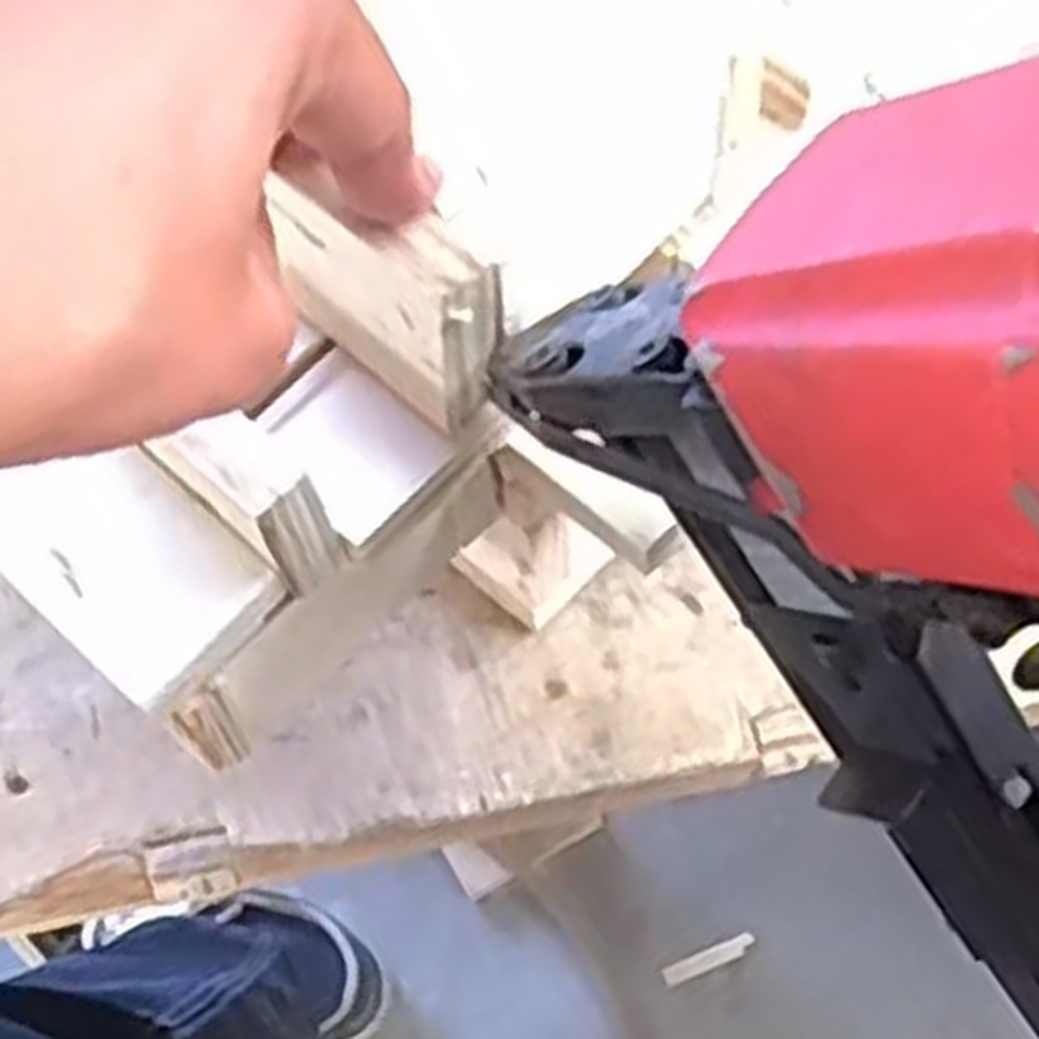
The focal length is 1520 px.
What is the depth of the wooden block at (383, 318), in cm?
32.9
